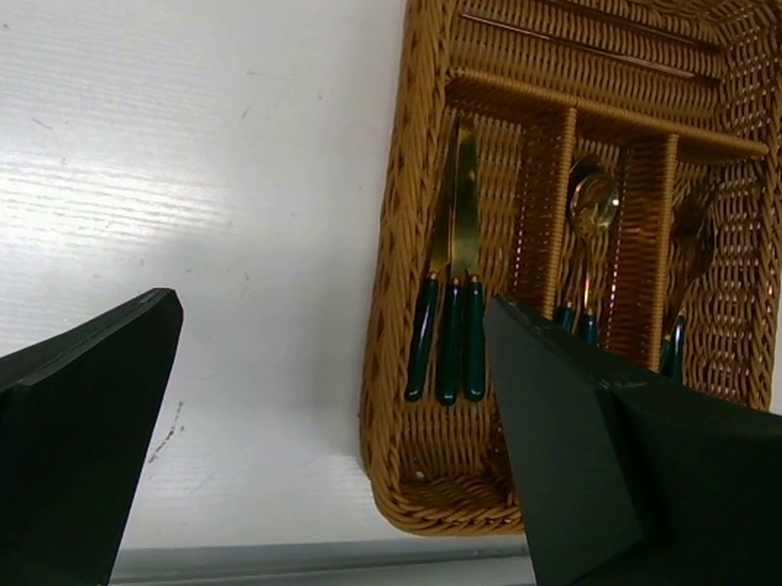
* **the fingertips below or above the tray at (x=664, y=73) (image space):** below
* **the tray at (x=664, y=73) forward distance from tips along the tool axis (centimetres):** 30.3
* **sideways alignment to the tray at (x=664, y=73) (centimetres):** 24.8 right
